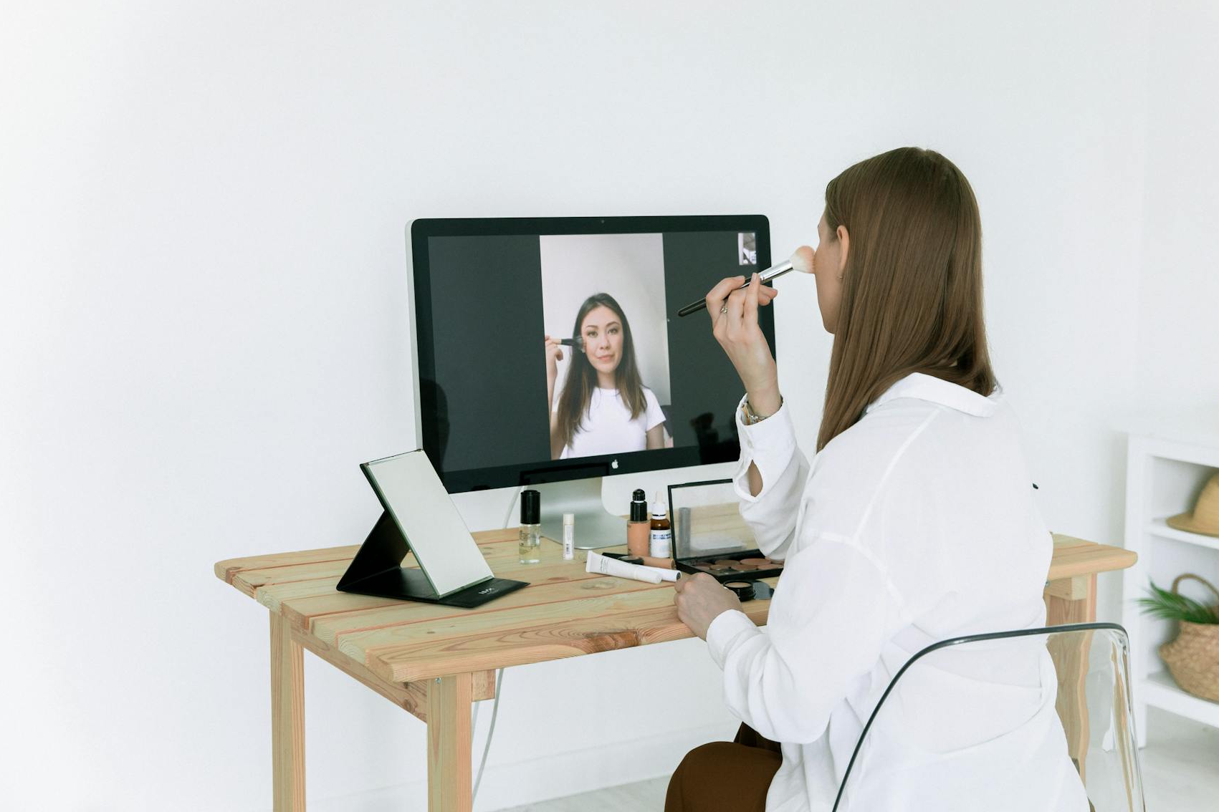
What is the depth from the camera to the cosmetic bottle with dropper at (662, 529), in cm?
193.4
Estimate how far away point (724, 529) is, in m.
1.919
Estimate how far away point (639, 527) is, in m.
1.963
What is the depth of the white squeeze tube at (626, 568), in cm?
182.3
